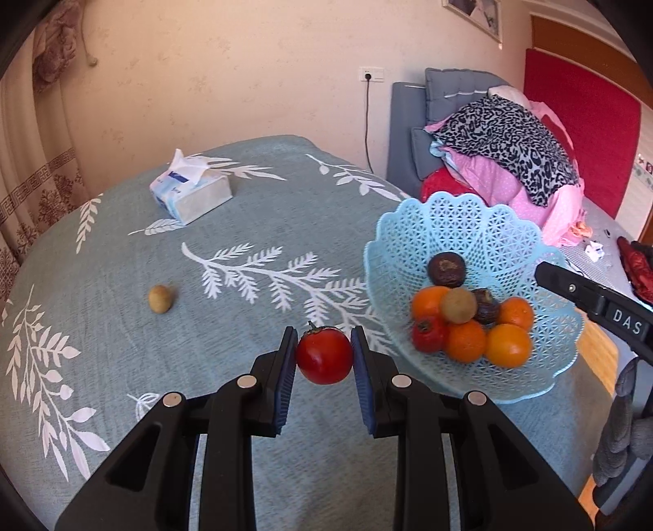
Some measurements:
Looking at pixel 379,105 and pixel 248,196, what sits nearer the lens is pixel 248,196.
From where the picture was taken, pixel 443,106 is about 45.4in away.
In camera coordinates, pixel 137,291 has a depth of 9.0in.
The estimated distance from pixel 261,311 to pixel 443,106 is 62.4in.
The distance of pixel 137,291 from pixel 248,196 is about 8.2in.
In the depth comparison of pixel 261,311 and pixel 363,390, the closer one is pixel 363,390.
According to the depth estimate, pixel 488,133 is 39.5in from the camera.
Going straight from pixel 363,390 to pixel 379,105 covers 62.0in.
